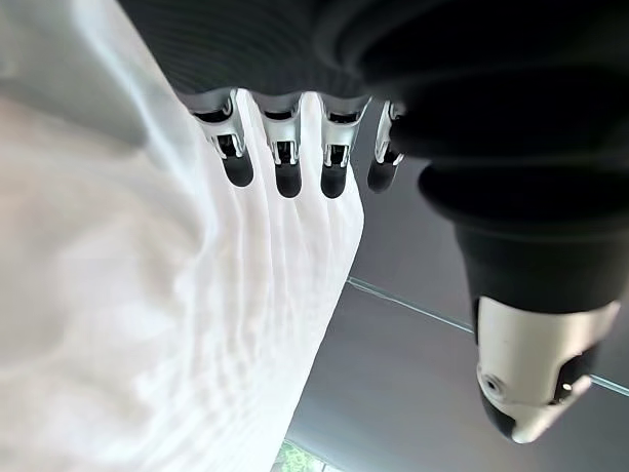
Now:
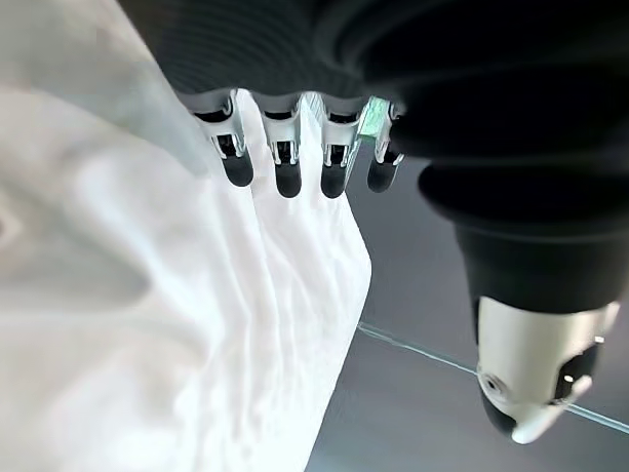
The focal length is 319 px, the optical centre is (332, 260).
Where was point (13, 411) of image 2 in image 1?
[14, 258]
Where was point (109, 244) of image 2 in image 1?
[102, 98]
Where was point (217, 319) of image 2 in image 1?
[211, 211]
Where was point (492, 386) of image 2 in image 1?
on the gripper
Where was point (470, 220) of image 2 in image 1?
on the gripper
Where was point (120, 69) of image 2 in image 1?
out of view
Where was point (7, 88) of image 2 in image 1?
out of view
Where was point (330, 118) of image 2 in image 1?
on the gripper
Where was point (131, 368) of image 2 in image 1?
[130, 237]
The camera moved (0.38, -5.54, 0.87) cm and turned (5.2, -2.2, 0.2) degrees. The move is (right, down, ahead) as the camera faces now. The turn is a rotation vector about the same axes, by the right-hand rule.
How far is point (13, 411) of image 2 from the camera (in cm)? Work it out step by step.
Match in image 1: (14, 258)
Lens distortion: small
Corrected for the turn = (14, 258) rotated by (-5.2, 2.2, -0.2) degrees = (36, 288)
Shift in y = 288 − 411 = -123 px
Pixels from centre = 288 − 260 = 28 px
Depth = (focal length × move down − pixels from centre × move ahead) ÷ shift = (319 × (-5.54) − 28 × 0.87) ÷ (-123) = (-1767.26 − 24.36) ÷ (-123) = -1791.62 ÷ (-123) = 14.6 cm
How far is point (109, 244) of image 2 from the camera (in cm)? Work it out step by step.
Match in image 1: (102, 98)
Lens distortion: small
Corrected for the turn = (102, 98) rotated by (-5.2, 2.2, -0.2) degrees = (128, 137)
Shift in y = 137 − 244 = -107 px
Pixels from centre = 137 − 260 = -123 px
Depth = (focal length × move down − pixels from centre × move ahead) ÷ shift = (319 × (-5.54) − (-123) × 0.87) ÷ (-107) = (-1767.26 − (-107.01)) ÷ (-107) = -1660.25 ÷ (-107) = 15.5 cm
